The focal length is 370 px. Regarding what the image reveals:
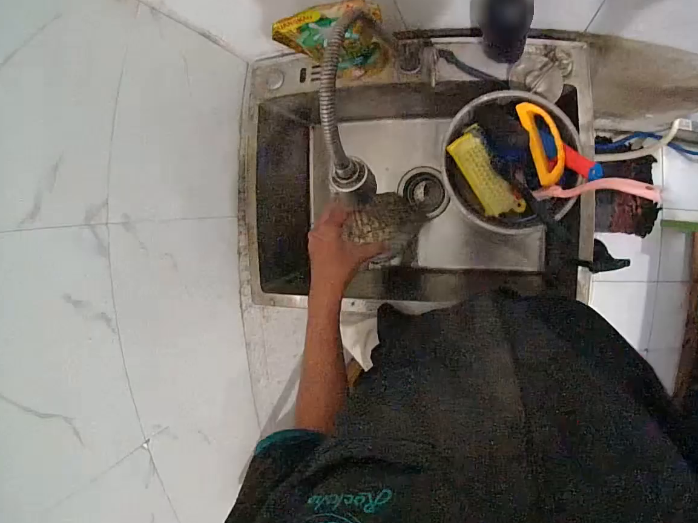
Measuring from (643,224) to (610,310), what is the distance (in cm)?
36.0

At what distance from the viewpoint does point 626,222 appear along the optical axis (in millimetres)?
1060

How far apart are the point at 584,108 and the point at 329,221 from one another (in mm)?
428

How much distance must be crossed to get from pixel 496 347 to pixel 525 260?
414 millimetres

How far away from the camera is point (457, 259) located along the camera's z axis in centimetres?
82.8

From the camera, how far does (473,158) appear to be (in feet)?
1.51

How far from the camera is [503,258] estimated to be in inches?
29.81

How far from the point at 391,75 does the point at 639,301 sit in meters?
1.25

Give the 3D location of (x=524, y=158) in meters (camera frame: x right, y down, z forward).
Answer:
(0.248, -0.150, 0.478)

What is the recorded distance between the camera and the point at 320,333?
18.63 inches

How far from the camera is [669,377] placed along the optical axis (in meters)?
1.00

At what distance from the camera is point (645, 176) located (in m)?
0.99

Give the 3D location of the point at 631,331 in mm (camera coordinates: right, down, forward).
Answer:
(1067, 288, 1107)

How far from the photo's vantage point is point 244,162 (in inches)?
25.93

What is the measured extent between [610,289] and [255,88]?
4.388 feet

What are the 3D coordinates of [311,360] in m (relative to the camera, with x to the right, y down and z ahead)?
(-0.050, 0.125, 0.461)

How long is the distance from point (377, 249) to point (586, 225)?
0.32 meters

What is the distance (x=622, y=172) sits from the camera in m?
1.01
